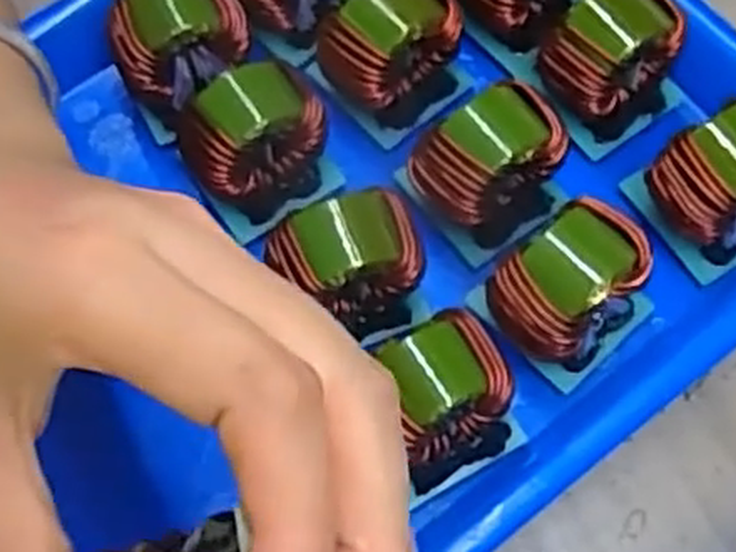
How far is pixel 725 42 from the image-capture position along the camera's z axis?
356mm

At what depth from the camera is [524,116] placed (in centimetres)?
32.4

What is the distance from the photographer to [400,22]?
13.33 inches

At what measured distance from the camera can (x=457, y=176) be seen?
32.4 cm

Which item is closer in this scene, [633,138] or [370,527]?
[370,527]

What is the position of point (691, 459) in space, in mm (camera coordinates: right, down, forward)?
(107, 60, 329)

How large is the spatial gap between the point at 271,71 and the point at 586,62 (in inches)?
4.20

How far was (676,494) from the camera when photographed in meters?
0.324

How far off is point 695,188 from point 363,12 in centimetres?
12.7

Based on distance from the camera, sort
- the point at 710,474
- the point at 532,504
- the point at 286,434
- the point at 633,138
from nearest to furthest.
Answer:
the point at 286,434 → the point at 532,504 → the point at 710,474 → the point at 633,138

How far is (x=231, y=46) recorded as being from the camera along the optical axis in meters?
0.352

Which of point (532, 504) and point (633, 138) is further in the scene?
point (633, 138)

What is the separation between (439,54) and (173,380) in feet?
0.782

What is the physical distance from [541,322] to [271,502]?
176mm

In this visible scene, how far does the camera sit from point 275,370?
14.5 centimetres

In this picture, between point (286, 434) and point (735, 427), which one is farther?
point (735, 427)

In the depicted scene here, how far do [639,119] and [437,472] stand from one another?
5.97 inches

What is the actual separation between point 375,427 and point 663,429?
197 mm

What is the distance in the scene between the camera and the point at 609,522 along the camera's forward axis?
31.6 cm

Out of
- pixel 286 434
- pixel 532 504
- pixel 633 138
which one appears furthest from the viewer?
pixel 633 138

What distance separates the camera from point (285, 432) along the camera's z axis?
0.144m

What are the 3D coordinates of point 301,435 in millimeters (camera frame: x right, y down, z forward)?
(-10, 23, 145)

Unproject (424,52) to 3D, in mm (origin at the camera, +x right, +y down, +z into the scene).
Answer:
(20, -80, 358)
